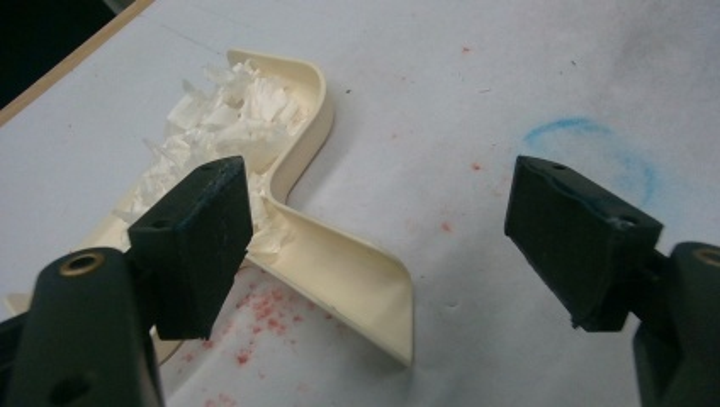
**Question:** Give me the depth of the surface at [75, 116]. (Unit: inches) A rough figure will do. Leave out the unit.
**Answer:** 11

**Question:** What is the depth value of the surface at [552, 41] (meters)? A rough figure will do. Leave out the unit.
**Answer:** 0.17

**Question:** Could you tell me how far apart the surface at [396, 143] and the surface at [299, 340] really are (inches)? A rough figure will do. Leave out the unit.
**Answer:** 4

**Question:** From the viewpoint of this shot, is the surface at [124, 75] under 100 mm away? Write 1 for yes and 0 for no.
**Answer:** 0

